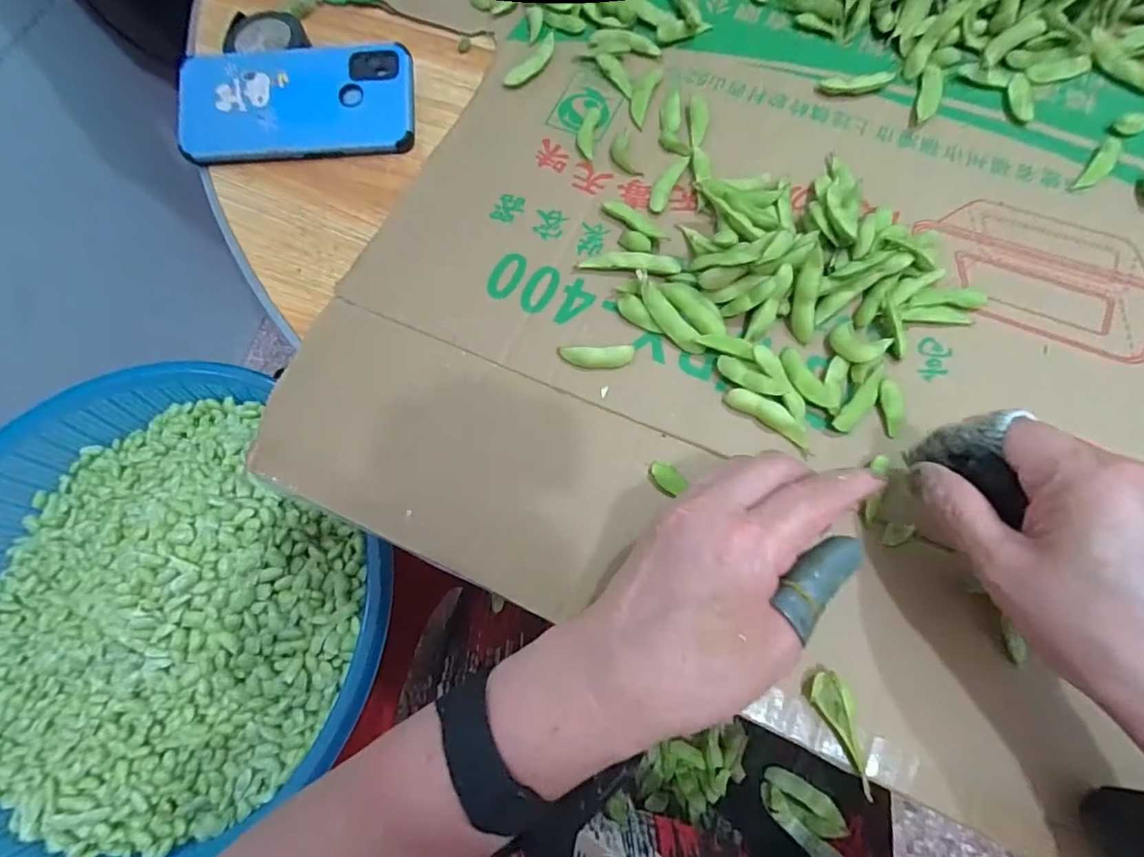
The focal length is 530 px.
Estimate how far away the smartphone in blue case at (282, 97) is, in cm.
37.9
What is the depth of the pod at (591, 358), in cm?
30.8
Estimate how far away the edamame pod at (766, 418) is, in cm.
29.1
